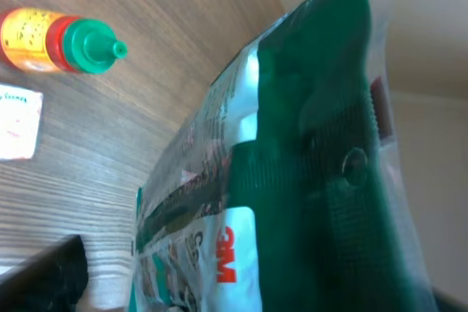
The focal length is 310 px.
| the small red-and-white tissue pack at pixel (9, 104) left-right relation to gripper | Left |
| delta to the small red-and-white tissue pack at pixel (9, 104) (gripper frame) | 0.20 metres left; 0.03 metres down; 0.22 metres forward |
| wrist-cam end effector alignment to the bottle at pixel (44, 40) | 0.13 metres left; 0.04 metres up |
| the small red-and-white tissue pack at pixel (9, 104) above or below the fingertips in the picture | Above |
